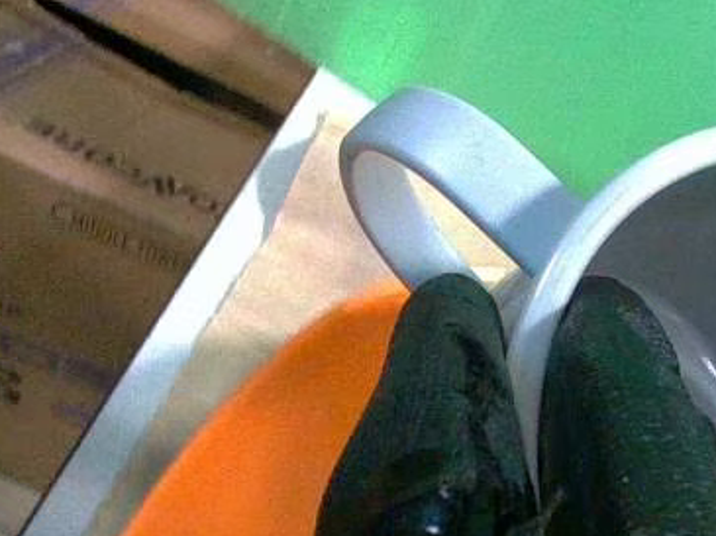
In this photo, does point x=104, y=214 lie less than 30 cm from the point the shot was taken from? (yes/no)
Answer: No
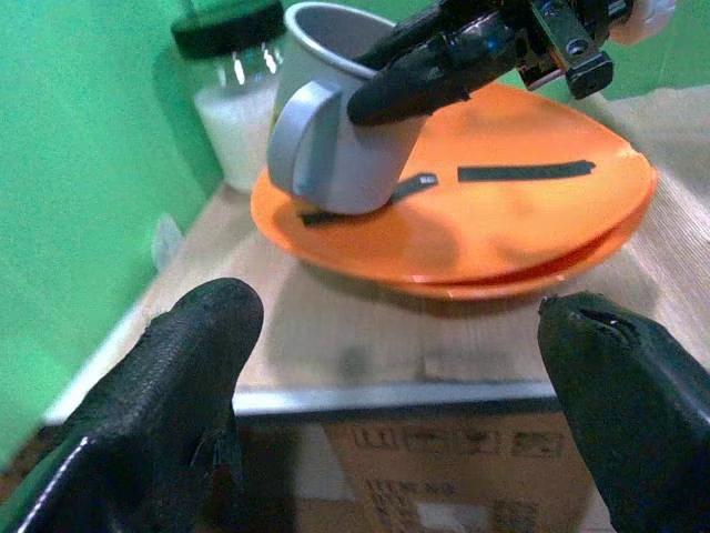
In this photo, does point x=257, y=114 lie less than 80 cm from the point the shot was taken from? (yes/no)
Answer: Yes
